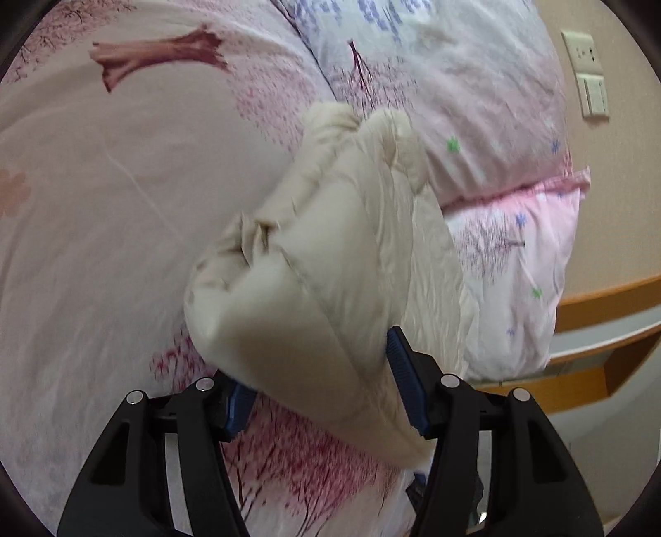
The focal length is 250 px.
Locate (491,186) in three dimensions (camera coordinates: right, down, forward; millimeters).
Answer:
(248, -121, 316)

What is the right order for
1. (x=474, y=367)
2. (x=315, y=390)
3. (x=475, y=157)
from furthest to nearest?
(x=474, y=367)
(x=475, y=157)
(x=315, y=390)

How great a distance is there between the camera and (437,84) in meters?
0.219

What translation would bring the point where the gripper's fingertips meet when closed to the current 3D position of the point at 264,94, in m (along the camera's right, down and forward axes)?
(-0.046, -0.160, 0.021)

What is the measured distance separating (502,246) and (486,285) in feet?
0.244

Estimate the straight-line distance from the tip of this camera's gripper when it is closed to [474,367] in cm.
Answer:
53.0

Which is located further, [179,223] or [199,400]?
[179,223]

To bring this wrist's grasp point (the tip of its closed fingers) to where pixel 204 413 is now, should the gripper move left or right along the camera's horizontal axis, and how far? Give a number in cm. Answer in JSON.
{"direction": "left", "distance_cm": 3.6}

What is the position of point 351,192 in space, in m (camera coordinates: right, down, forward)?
(0.011, -0.035, 0.117)

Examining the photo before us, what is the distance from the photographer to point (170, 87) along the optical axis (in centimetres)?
8.9

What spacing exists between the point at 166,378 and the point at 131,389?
16mm

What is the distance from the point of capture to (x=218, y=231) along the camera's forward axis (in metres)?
0.111

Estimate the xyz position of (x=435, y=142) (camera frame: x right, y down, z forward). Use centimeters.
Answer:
(12.9, -14.8, 26.1)

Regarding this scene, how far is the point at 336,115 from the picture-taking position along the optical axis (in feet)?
0.558

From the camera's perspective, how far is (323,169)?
0.414 feet

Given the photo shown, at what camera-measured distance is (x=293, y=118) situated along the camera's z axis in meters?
0.179

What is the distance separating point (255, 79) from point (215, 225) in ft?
0.404

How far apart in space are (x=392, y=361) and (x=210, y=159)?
0.131 m

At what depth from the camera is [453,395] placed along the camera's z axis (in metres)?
0.066

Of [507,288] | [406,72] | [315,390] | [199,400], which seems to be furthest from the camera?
[507,288]

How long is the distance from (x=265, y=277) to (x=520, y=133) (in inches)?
14.62

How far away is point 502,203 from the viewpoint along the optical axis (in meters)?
0.333

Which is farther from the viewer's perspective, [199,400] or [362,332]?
[362,332]

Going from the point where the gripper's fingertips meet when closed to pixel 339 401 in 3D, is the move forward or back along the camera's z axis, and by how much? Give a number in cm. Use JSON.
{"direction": "back", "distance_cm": 3.2}

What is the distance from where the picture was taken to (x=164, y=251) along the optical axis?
0.088m

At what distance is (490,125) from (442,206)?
6.10 inches

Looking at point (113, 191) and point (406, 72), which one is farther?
point (406, 72)
